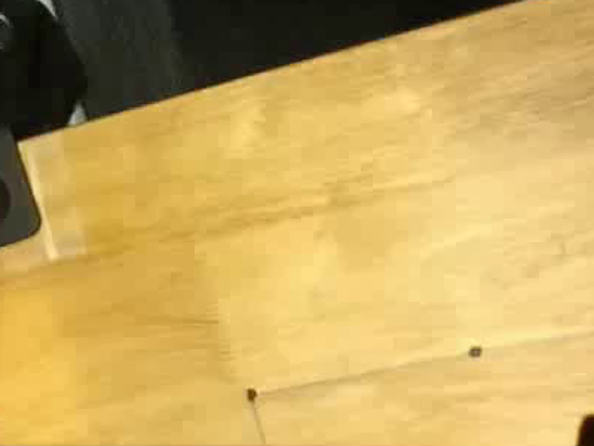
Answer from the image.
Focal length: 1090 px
The spot at (449, 408) lies at roughly 51 centimetres from the camera.
In camera coordinates, the spot at (529, 174) has a depth of 50 centimetres.
The straight-line distance between the spot at (449, 408) and the spot at (413, 82) is 15 centimetres.
